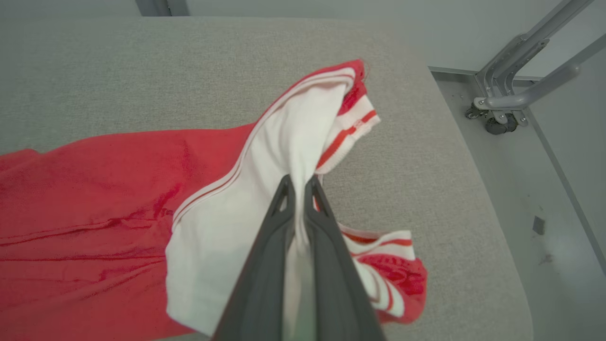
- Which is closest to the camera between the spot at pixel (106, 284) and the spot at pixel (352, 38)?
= spot at pixel (106, 284)
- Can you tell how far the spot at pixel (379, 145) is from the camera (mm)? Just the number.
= 255
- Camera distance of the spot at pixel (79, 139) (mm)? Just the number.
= 204
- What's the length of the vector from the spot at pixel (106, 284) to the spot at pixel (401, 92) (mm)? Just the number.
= 351
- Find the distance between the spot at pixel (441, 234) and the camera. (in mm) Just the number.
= 228
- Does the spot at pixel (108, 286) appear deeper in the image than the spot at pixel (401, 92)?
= no
